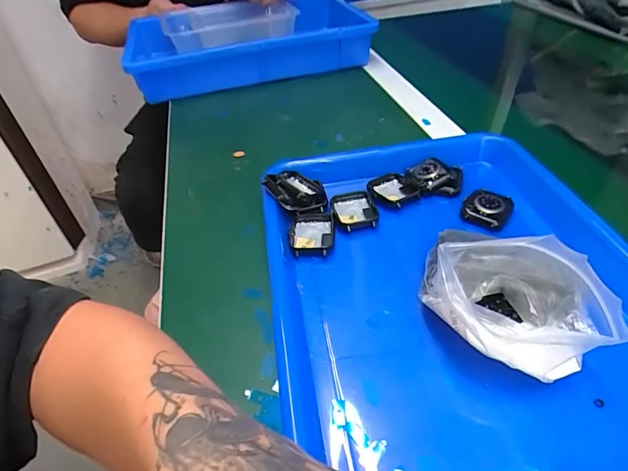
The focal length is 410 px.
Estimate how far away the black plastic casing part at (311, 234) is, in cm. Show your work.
Opposite edges: (288, 234), (334, 234)
Real size ≈ 3.9 cm
Size in pixels = 334 − 288 = 46 px
Distance from the camera = focal length × real size / size in pixels = 410 × 3.9 / 46 = 34.8 cm
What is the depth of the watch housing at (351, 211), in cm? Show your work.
Opposite edges: (333, 215), (376, 207)
Real size ≈ 3.9 cm
Size in pixels = √((376 − 333)² + (215 − 207)²) = 44 px
Distance from the camera = focal length × real size / size in pixels = 410 × 3.9 / 44 = 36.3 cm
